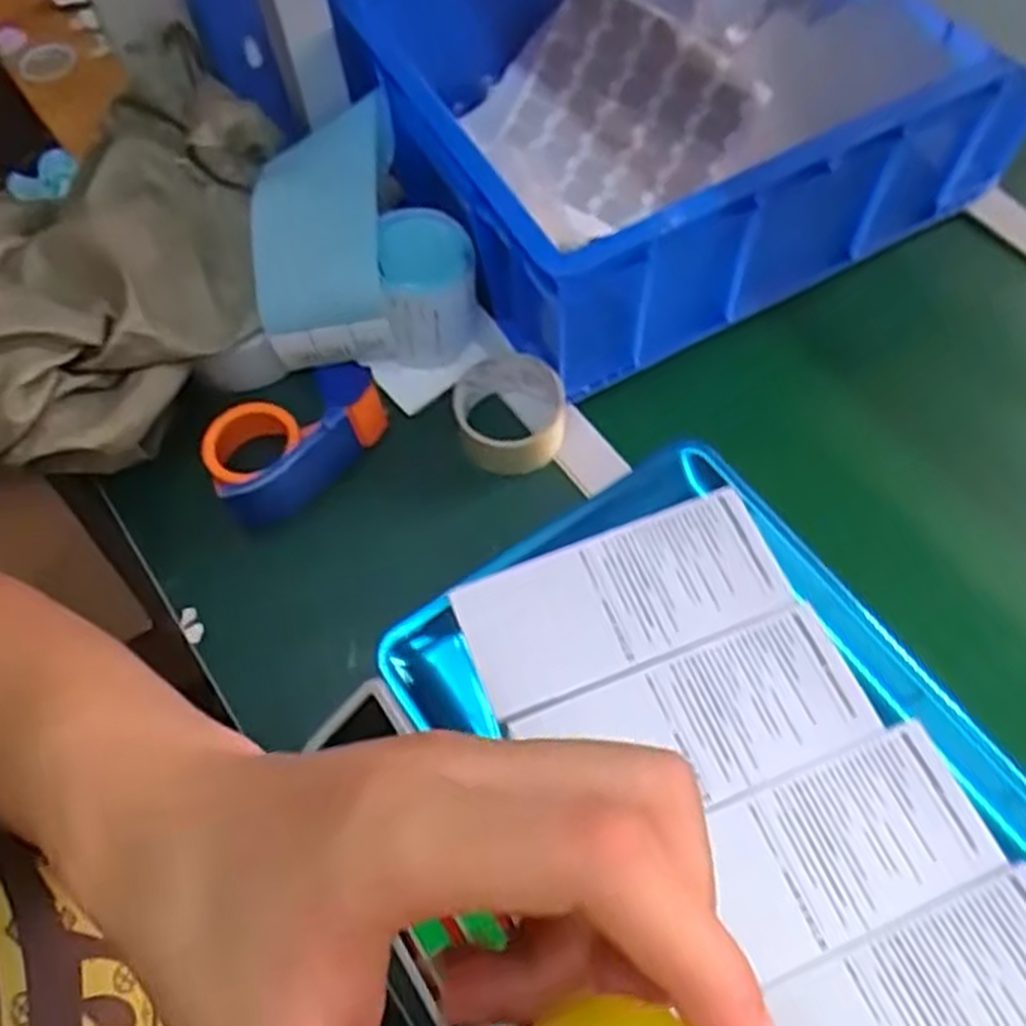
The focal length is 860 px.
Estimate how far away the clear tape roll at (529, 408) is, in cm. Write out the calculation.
Edge pixels: (508, 352), (508, 476)
Actual size ≈ 9.4 cm
Apparent size = 476 - 352 = 124 px
Depth = focal length × actual size / apparent size = 860 × 9.4 / 124 = 65.2 cm
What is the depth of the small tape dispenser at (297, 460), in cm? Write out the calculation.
Edge pixels: (213, 486), (387, 410)
Actual size ≈ 14.2 cm
Apparent size = √((387 - 213)² + (486 - 410)²) = 190 px
Depth = focal length × actual size / apparent size = 860 × 14.2 / 190 = 64.3 cm
